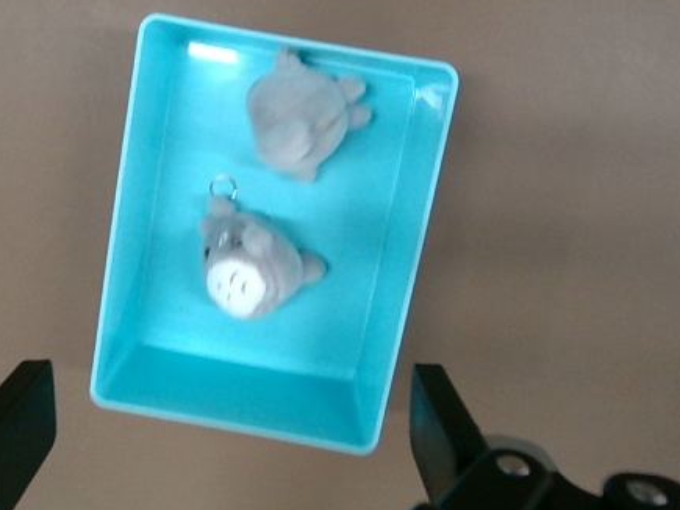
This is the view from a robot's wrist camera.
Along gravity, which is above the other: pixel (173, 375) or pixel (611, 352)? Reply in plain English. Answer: It's pixel (173, 375).
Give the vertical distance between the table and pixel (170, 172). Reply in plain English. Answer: Its height is 0 mm.
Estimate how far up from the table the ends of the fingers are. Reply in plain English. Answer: I'd estimate 409 mm.
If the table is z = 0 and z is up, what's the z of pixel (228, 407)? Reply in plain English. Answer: Its height is 78 mm.
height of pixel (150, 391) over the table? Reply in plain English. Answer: It's 76 mm up.
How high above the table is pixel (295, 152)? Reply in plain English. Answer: It's 78 mm up.
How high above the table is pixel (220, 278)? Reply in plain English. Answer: It's 66 mm up.
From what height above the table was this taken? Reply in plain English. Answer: The camera is at 562 mm.
